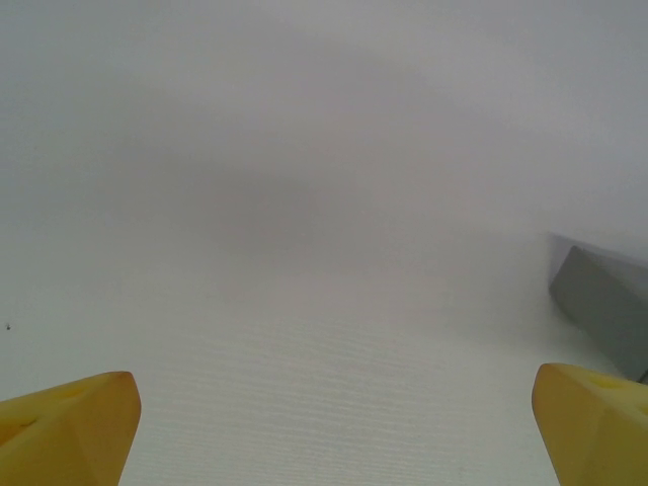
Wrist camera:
Which object lies further away from the lens, the surface at (603,47) or the surface at (485,307)? Answer in a sentence.
The surface at (603,47), it's more distant.

Find the depth of the surface at (612,131). Tell me briefly.
Somewhere near 38.7 cm.

Next: the surface at (484,193) or the surface at (181,418), which is closer to the camera? Tell me briefly.
the surface at (181,418)

